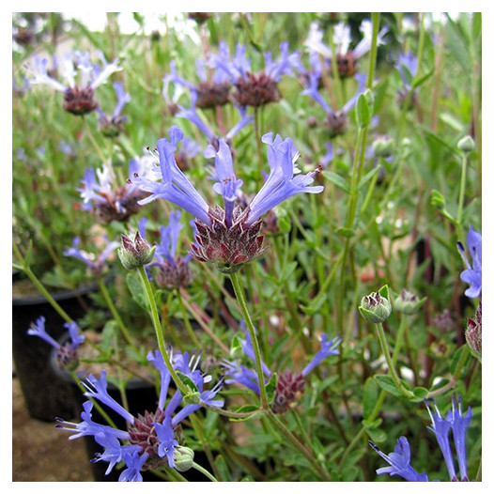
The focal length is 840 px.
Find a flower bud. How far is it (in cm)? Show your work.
Pixel: (475, 333)
Endpoints: (479, 303), (479, 361)
Size in the image = 361 − 303 = 58 px
True size ≈ 1.6 cm
Depth = focal length × true size / size in the image = 840 × 1.6 / 58 = 23.2 cm
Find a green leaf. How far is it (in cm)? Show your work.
Pixel: (369, 396)
Endpoints: (365, 418), (371, 378)
Size in the image = √((371 − 365)² + (418 − 378)²) = 40 px
True size ≈ 1.4 cm
Depth = focal length × true size / size in the image = 840 × 1.4 / 40 = 29.4 cm
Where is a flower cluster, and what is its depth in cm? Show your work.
Pixel: (229, 220)
Endpoints: (139, 201), (321, 190)
Size in the image = √((321 − 139)² + (201 − 190)²) = 182 px
True size ≈ 4.8 cm
Depth = focal length × true size / size in the image = 840 × 4.8 / 182 = 22.2 cm
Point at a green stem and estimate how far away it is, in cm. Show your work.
Pixel: (252, 334)
Endpoints: (235, 272), (267, 409)
Size in the image = √((267 − 235)² + (409 − 272)²) = 141 px
True size ≈ 3.6 cm
Depth = focal length × true size / size in the image = 840 × 3.6 / 141 = 21.4 cm
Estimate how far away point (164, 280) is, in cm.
31.9
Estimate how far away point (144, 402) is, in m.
0.39
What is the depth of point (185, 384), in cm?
24.4
